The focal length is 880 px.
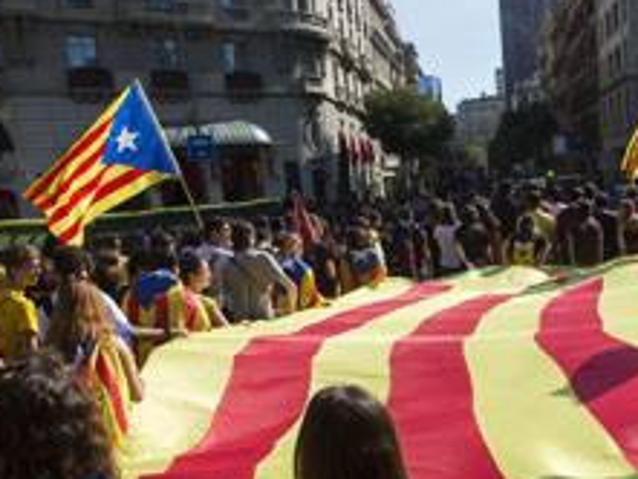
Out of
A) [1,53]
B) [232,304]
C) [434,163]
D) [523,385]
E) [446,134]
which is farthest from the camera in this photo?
[434,163]

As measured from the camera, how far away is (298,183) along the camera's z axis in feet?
139

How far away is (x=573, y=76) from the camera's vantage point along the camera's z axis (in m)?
76.2

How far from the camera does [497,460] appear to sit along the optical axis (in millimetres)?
3253

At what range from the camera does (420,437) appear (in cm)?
361

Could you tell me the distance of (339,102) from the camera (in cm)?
5140

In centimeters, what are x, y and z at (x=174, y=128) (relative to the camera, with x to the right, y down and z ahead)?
(-568, -449, 3943)

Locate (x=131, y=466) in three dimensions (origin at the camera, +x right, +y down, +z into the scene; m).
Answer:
(-0.73, 0.92, 3.69)

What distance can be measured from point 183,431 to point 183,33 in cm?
3697

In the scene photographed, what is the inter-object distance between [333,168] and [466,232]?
38999mm

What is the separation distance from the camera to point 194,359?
16.9 feet

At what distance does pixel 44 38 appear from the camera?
37107 mm

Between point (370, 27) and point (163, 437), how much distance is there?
6876 centimetres

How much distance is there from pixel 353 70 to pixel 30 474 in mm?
56950

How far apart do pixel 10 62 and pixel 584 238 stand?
104ft

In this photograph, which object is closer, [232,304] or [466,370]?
[466,370]

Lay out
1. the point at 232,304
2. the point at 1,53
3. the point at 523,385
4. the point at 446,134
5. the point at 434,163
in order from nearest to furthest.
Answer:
the point at 523,385, the point at 232,304, the point at 1,53, the point at 446,134, the point at 434,163

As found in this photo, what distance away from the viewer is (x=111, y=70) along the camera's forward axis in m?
38.2

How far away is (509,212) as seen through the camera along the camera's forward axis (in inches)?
546

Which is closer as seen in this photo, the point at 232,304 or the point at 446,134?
the point at 232,304

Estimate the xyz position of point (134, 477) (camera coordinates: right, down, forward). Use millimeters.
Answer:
(-695, 932, 3546)

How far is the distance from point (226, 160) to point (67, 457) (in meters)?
38.4
